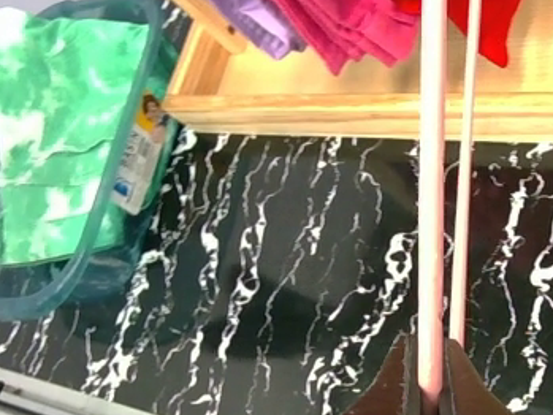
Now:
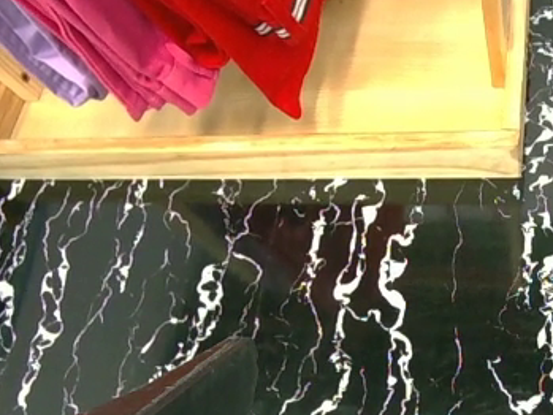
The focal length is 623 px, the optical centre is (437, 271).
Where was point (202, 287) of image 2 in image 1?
[390, 257]
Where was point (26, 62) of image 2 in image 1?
[231, 16]
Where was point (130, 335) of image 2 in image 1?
[319, 300]
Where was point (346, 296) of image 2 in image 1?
[545, 283]
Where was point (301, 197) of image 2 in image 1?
[501, 163]
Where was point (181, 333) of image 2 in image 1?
[367, 304]
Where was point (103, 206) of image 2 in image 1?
[299, 162]
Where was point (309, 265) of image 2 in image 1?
[505, 242]
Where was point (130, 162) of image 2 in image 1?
[324, 120]
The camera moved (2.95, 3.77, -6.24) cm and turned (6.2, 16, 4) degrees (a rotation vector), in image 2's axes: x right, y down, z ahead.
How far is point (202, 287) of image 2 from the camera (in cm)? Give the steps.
In image 1: (390, 257)
Lens distortion: small
Corrected for the turn = (390, 257) rotated by (-6.2, -16, -4) degrees = (207, 336)
Shift in y = 336 - 287 = 49 px
Pixels from centre = 336 - 271 = 65 px
Depth = (focal length * move down - pixels from centre * move ahead) / shift = (623 * 3.77 - 65 * (-6.24)) / 49 = (2348.71 - (-405.6)) / 49 = 2754.31 / 49 = 56.2 cm
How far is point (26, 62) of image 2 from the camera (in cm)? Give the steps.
In image 1: (231, 16)
Lens distortion: too large to triangulate
Estimated depth ≈ 46.9 cm
